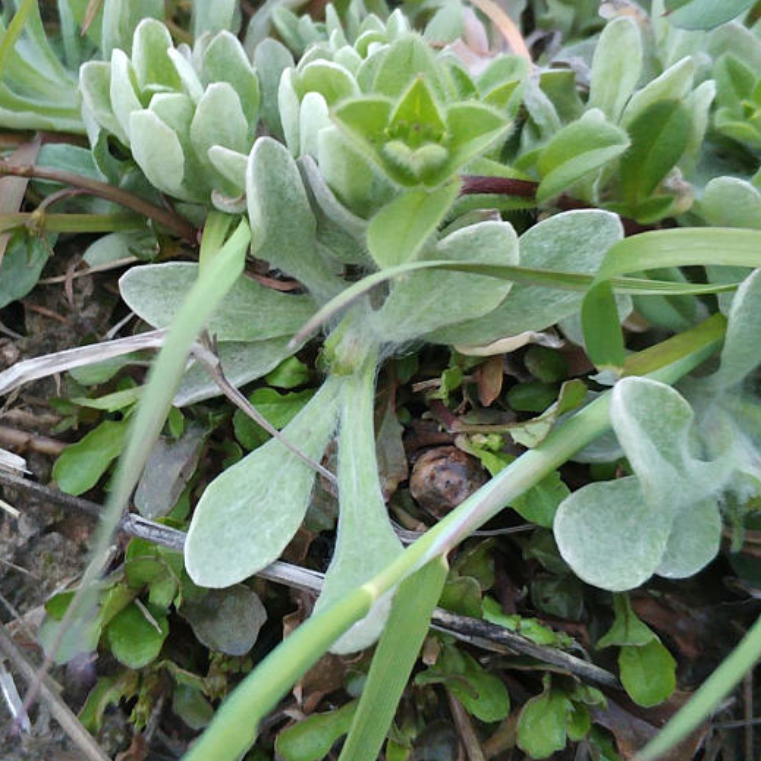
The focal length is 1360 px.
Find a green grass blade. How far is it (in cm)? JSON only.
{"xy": [159, 396], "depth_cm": 13.5}
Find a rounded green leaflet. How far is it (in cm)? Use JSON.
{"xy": [260, 499], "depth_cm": 17.0}
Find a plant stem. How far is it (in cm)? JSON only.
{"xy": [315, 644], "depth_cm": 13.4}
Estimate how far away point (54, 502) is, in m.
0.181
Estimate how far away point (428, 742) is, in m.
0.184
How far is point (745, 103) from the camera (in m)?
0.192
